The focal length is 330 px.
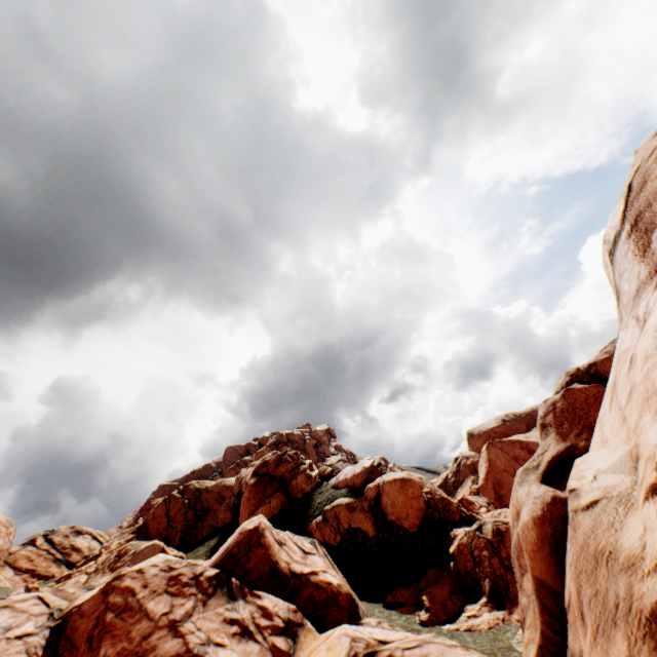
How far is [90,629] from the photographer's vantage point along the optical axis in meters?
10.2

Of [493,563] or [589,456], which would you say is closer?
[589,456]

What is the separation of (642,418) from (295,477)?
161 feet

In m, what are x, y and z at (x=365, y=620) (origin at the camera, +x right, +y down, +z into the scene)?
(1.75, 13.68, 15.38)

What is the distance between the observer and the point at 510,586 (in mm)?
23000

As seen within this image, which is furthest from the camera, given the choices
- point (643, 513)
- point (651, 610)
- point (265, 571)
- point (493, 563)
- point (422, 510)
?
point (422, 510)

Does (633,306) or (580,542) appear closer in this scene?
(580,542)

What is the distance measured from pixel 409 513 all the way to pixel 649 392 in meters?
32.0

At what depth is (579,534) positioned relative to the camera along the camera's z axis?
6.05m

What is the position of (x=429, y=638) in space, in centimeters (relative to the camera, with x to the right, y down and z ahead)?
(283, 866, 919)

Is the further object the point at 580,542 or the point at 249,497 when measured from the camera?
the point at 249,497

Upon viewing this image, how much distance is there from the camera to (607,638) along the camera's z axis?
15.6 feet

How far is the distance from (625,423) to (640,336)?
1.82 meters

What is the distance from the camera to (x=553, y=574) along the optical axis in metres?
8.79

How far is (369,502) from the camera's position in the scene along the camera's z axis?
118ft

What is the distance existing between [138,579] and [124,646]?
221cm

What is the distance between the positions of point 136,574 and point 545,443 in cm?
1691

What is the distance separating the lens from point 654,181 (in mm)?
8258

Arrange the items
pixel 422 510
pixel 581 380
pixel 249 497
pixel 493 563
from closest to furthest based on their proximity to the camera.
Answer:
1. pixel 581 380
2. pixel 493 563
3. pixel 422 510
4. pixel 249 497

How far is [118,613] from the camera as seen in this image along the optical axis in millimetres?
10406

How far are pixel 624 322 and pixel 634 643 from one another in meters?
6.54

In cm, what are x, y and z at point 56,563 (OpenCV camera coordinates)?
(-5321, 4597, 6438)

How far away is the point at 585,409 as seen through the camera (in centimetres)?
1451
